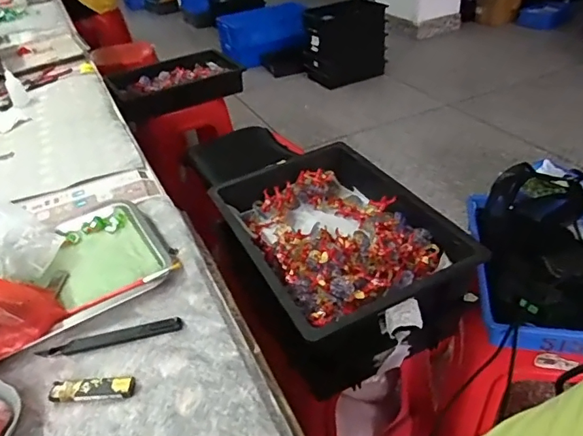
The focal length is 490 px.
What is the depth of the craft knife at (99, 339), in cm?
52.3
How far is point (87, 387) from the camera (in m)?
0.47
